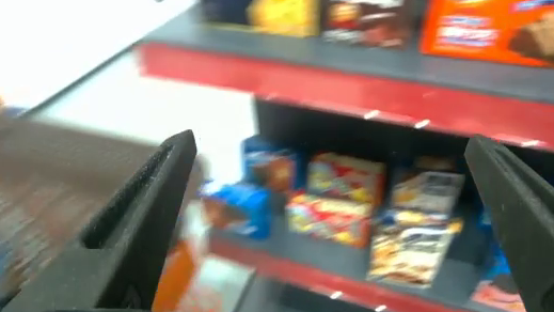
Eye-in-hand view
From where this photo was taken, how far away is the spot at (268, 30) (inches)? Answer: 17.6 in
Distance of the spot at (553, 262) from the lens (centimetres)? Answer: 7.7 cm
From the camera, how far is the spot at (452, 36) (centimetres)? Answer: 37.2 cm
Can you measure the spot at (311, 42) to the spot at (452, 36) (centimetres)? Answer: 15.8 cm
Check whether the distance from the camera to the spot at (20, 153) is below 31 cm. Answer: no
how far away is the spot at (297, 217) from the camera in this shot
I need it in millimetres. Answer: 676 mm
